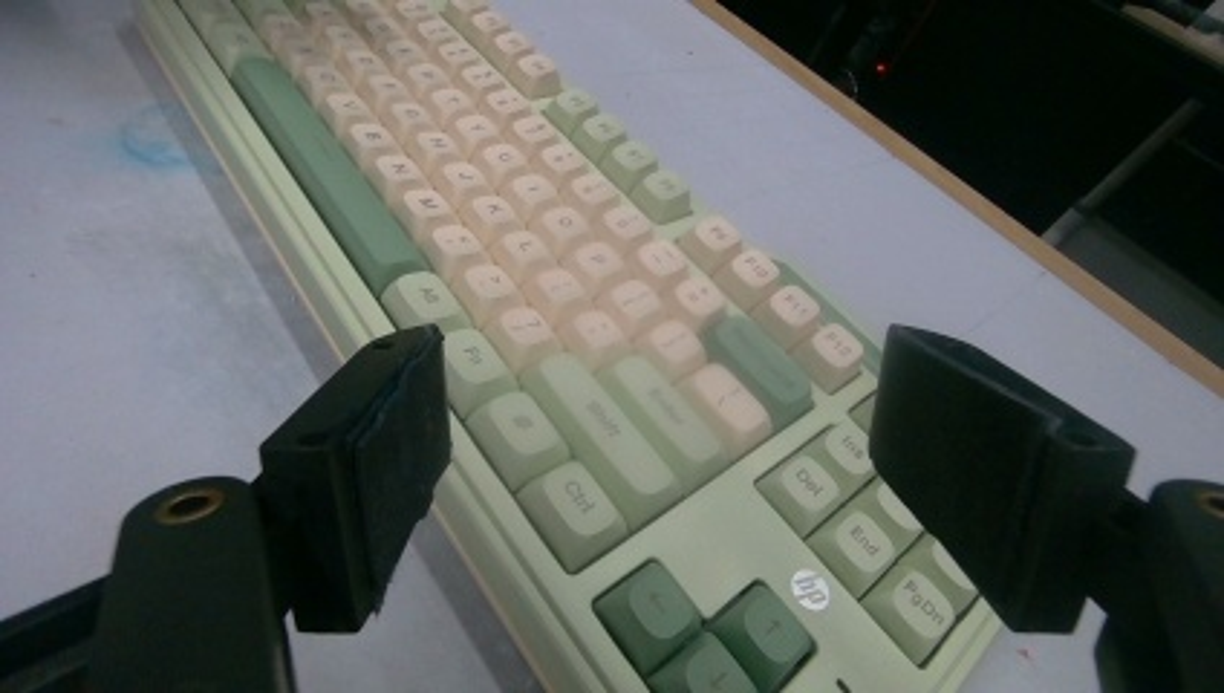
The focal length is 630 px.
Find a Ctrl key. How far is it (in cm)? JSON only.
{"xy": [564, 498], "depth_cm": 14.5}
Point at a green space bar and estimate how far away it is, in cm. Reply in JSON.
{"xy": [385, 255], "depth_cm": 17.9}
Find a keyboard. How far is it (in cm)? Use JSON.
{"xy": [700, 555], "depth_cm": 15.1}
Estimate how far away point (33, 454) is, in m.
0.14
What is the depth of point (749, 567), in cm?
15.2
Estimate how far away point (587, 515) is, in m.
0.14
